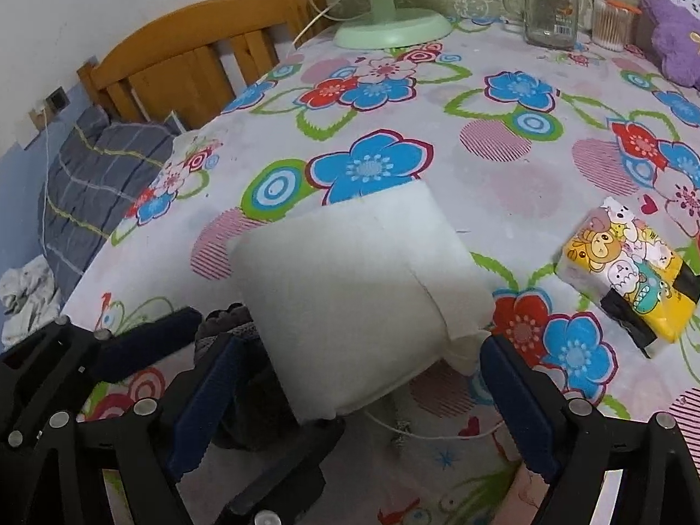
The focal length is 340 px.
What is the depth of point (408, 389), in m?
0.131
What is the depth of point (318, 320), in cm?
10.8
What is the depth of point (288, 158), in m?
0.250
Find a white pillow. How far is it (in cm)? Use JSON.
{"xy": [354, 304], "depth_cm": 11.2}
